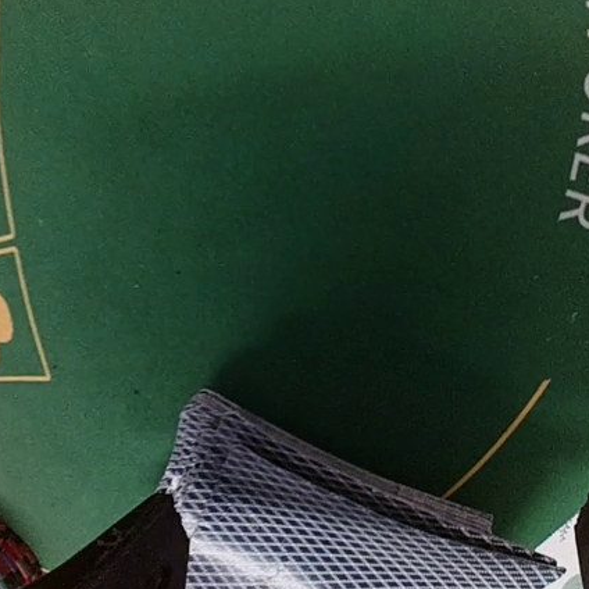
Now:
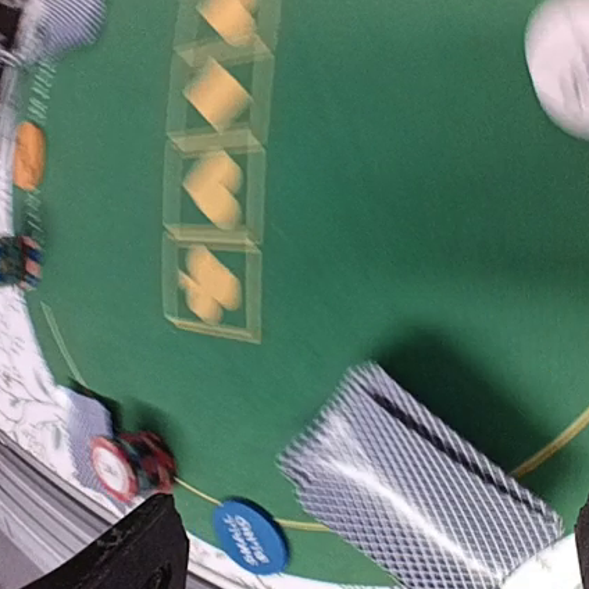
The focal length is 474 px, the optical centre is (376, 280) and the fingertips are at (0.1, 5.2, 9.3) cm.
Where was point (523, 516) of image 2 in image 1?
[489, 563]
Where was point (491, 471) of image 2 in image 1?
[427, 510]
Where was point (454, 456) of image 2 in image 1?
[371, 502]
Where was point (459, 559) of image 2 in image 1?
out of view
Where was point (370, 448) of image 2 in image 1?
[246, 518]
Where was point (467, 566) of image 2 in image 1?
out of view
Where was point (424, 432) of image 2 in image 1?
[320, 480]
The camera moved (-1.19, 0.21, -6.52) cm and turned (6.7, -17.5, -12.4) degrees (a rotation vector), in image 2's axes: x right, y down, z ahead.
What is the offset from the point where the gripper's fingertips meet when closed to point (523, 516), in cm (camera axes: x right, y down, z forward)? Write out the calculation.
Match in image 1: (489, 563)
Lens distortion: large, but it mostly cancels out here
Corrected for the turn = (489, 563) rotated by (-6.7, 17.5, 12.4) degrees = (589, 724)
Shift in y = 724 - 516 = 208 px
Pixels from centre = 724 - 280 = 444 px
Depth = (focal length * move down - pixels from centre * move ahead) / shift = (474 * 0.21 - 444 * (-6.52)) / 208 = (99.54 - (-2894.88)) / 208 = 2994.42 / 208 = 14.4 cm
Right of the camera ≈ 5.1 cm
Down from the camera ≈ 8.1 cm
From the fingertips = (right, down, depth) - fingertips = (5.1, 8.1, 14.4) - (0.1, 5.2, 9.3) = (5.0, 2.9, 5.1) cm
Between the fingers? no
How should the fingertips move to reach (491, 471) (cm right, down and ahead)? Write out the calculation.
Match in image 1: (427, 510)
Lens distortion: large, but it mostly cancels out here
Corrected for the turn = (427, 510) rotated by (-6.7, 17.5, 12.4) degrees = (525, 626)
Shift in y = 626 - 471 = 155 px
Pixels from centre = 626 - 280 = 346 px
Depth = (focal length * move down - pixels from centre * move ahead) / shift = (474 * 0.21 - 346 * (-6.52)) / 155 = (99.54 - (-2255.92)) / 155 = 2355.46 / 155 = 15.2 cm
Right of the camera ≈ 4.0 cm
Down from the camera ≈ 6.6 cm
From the fingertips = (right, down, depth) - fingertips = (4.0, 6.6, 15.2) - (0.1, 5.2, 9.3) = (3.9, 1.4, 5.9) cm
Between the fingers? no
